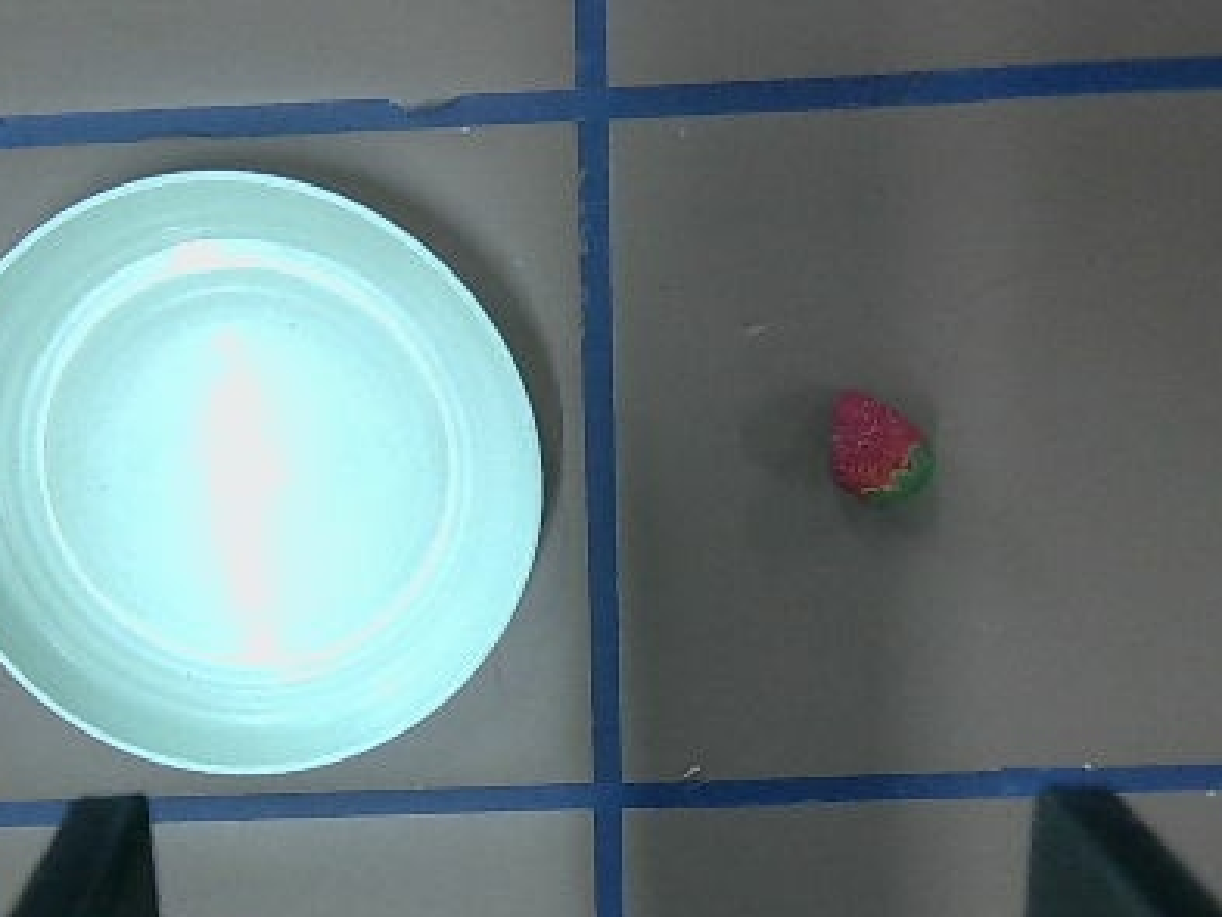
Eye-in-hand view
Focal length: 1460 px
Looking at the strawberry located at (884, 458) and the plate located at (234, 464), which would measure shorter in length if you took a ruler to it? the strawberry
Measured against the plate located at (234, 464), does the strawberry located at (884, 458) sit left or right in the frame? right
